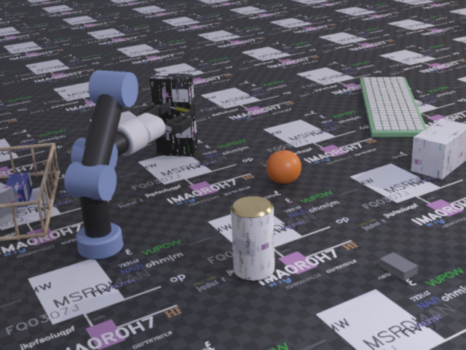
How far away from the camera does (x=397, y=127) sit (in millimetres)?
1580

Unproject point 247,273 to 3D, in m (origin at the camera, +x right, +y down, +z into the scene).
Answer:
(0.024, 0.154, 1.047)

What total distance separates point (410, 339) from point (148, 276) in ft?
1.38

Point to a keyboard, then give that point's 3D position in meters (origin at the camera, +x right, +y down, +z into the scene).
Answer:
[391,107], at (0.406, -0.173, 1.704)

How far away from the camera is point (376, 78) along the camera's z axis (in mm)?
1939

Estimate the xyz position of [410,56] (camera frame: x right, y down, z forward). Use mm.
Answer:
(583, -389, 2186)

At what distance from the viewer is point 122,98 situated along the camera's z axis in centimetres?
111.9

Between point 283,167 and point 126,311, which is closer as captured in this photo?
point 126,311

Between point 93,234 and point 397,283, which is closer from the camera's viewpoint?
point 397,283

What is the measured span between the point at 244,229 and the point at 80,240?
0.992ft

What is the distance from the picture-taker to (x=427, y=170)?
4.493 ft

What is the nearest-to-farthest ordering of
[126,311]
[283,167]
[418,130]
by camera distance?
[126,311] < [283,167] < [418,130]

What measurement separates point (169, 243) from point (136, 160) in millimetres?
387

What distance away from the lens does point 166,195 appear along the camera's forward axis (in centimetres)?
134.8

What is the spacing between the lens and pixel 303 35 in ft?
8.24

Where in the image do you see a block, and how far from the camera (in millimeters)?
[398,266], 1047 millimeters

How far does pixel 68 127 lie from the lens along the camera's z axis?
5.656 ft

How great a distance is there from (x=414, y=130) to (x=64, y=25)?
1815 millimetres

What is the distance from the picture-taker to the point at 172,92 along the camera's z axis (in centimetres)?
145.8
